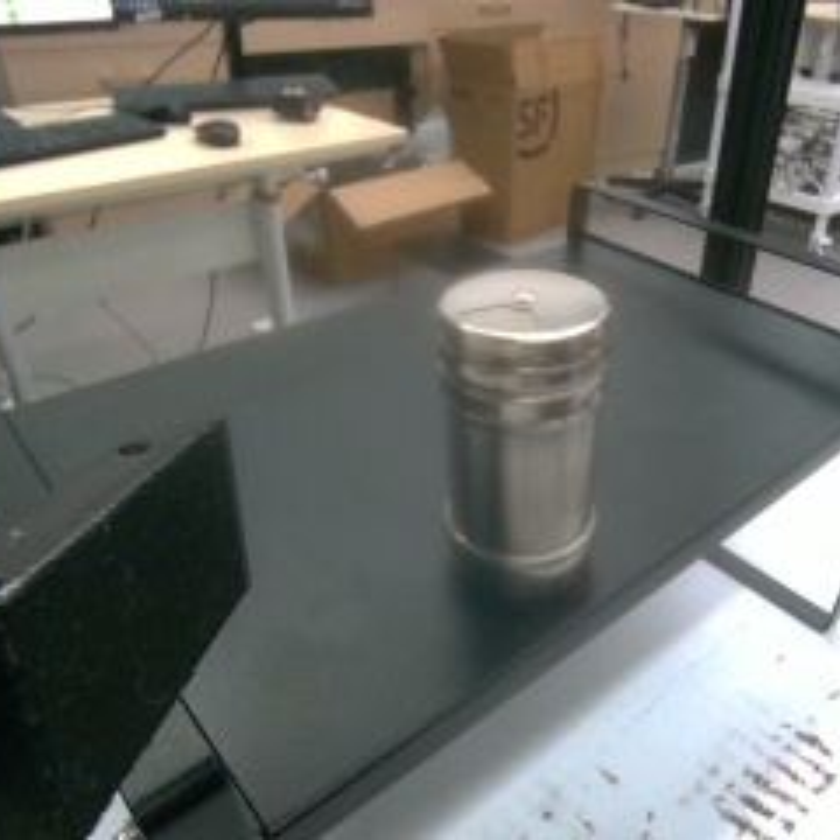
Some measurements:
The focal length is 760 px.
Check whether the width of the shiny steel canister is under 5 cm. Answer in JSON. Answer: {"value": true}
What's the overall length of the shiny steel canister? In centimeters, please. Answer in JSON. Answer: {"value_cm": 7.8}
